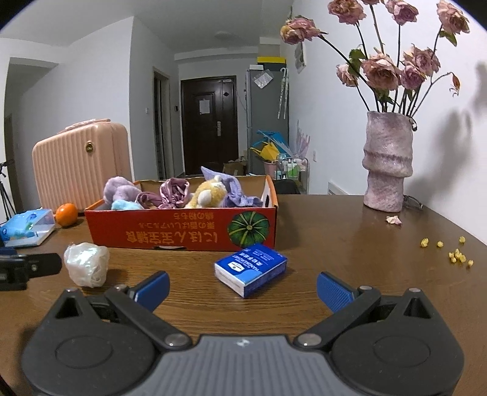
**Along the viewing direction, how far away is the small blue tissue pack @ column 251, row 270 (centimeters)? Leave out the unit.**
24.7

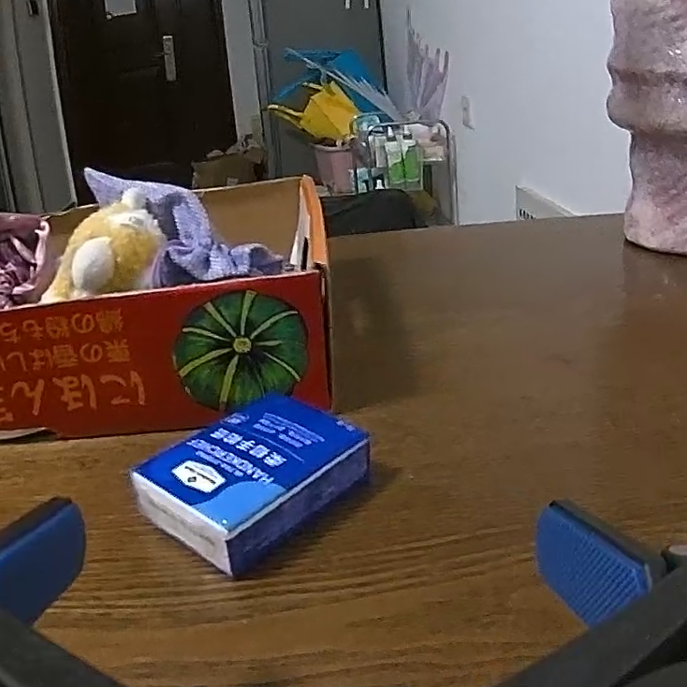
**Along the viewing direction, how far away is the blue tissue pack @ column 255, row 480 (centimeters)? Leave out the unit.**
23.0

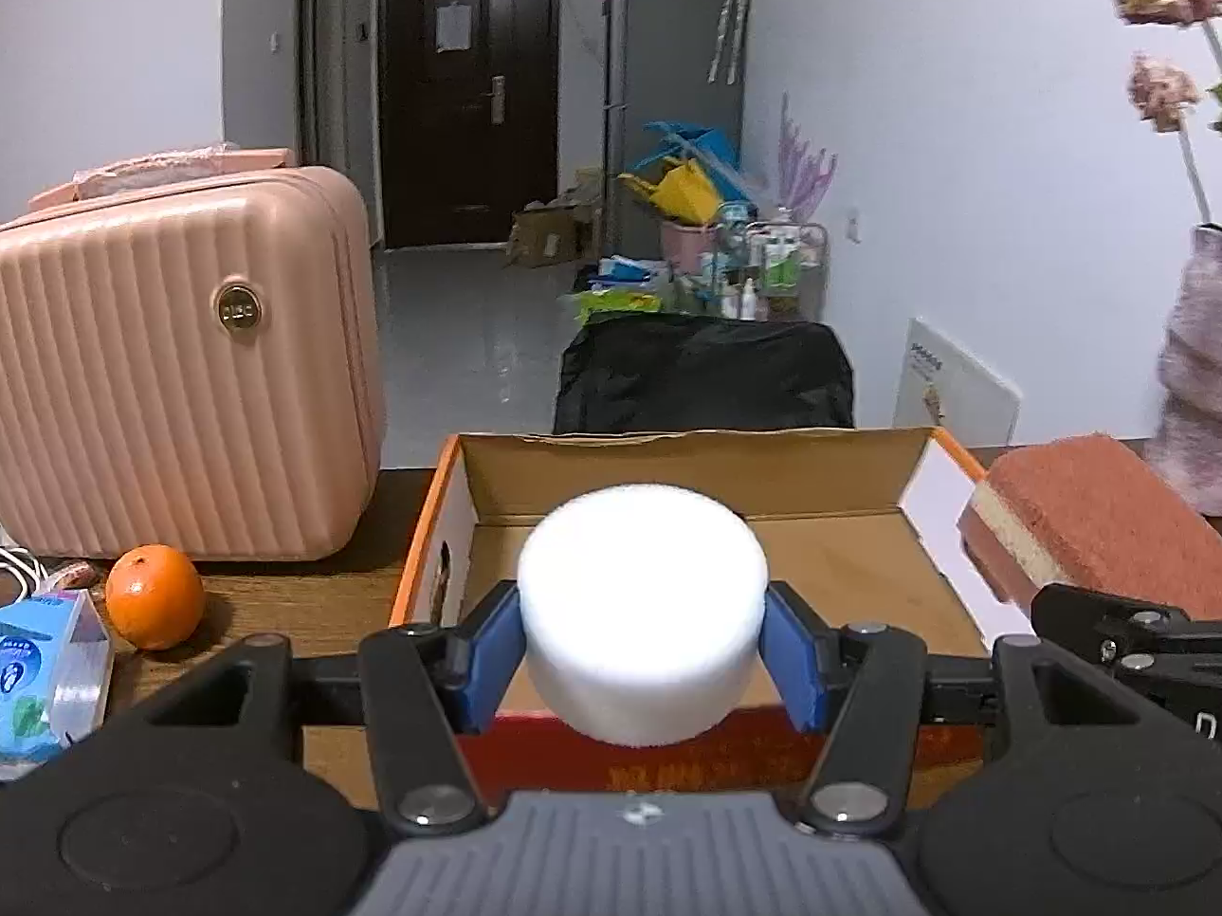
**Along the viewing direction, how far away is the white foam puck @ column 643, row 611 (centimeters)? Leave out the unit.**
13.5

